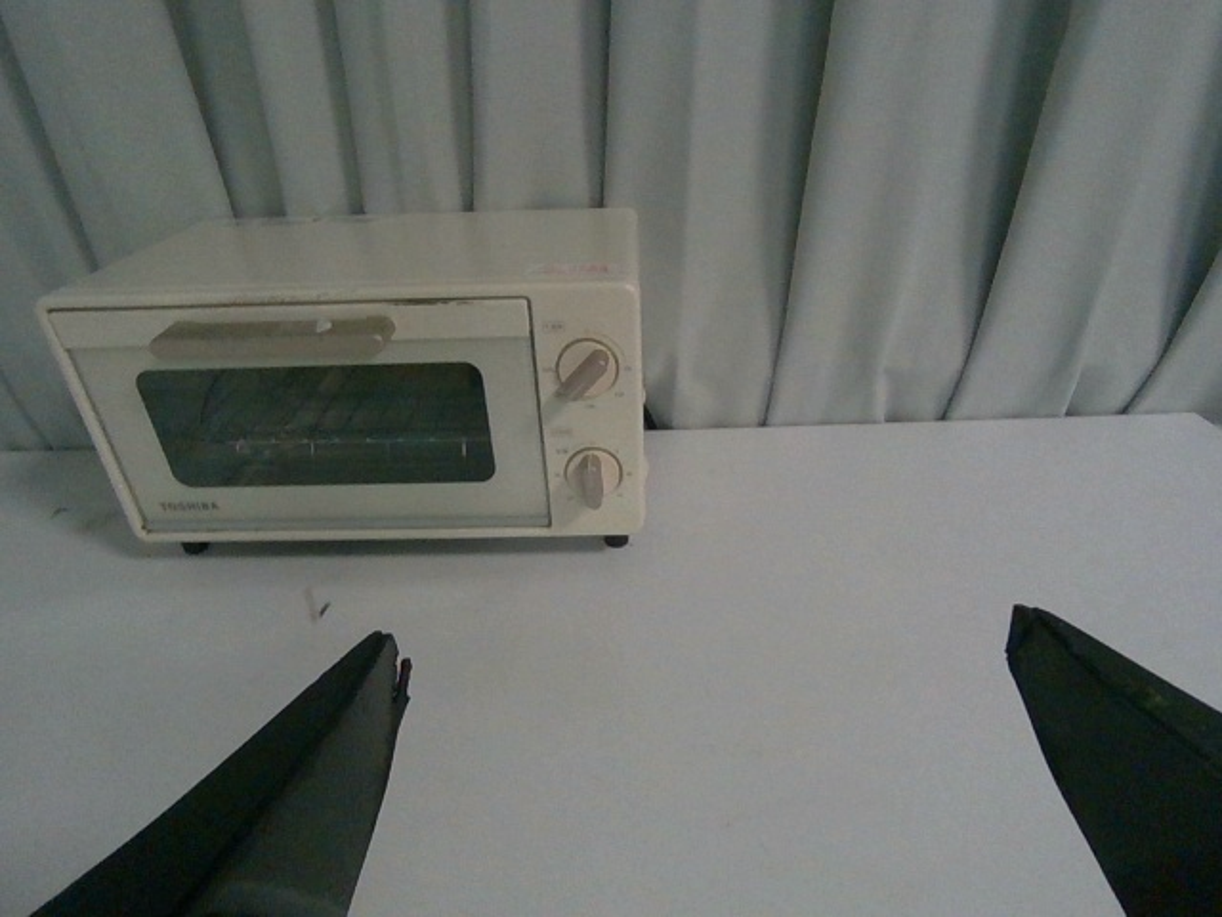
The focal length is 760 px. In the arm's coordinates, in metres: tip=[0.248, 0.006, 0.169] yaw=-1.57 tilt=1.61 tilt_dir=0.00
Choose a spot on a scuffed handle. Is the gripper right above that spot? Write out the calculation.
Scuffed handle: at (329, 339)
Where the gripper would land: below the image
Gap right in the image ~ -0.165 m
Gap up in the image ~ 0.317 m
Image right, in the arm's axes = (cos(yaw), sin(yaw)) = (cos(-1.57), sin(-1.57)) = (0.001, -1.000)
Image up, in the arm's axes = (-sin(yaw), cos(yaw)) = (1.000, 0.001)
Move = gap right * image right + gap up * image up = -0.165 * (0.001, -1.000) + 0.317 * (1.000, 0.001) = (0.317, 0.165) m
New position = tip + move = (0.248, 0.006) + (0.317, 0.165) = (0.565, 0.171) m
Distance to move = sqrt(0.317**2 + 0.165**2) = 0.357 m
Lined up (within 0.02 m)? 0.357 >= 0.02, so no
